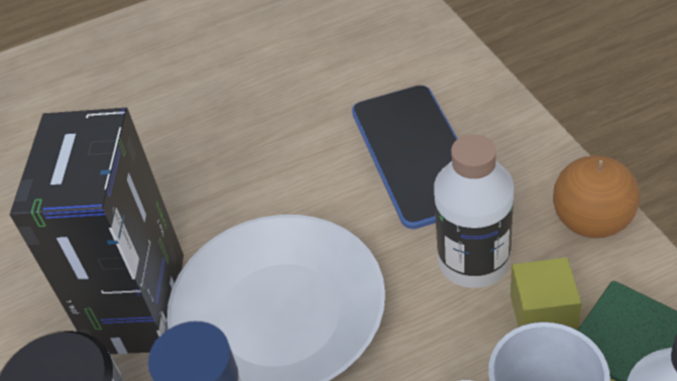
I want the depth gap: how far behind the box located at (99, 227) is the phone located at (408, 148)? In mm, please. Around 212 mm
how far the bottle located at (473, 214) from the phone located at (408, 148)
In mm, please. Around 168 mm
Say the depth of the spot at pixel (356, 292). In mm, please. Around 697 mm
